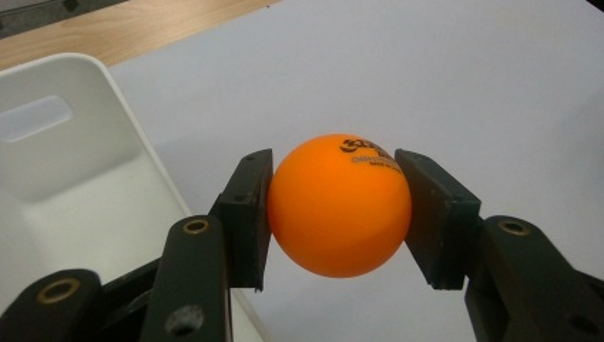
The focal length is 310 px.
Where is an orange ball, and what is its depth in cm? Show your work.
Pixel: (338, 203)
Endpoints: (289, 155), (390, 256)
Size in pixels = sqrt((390 - 289)**2 + (256 - 155)**2) = 143 px
True size ~ 4.0 cm
Distance = focal length * true size / size in pixels = 310 * 4.0 / 143 = 8.7 cm
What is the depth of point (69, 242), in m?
0.22
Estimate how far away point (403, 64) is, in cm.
33.0
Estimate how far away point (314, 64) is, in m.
0.32
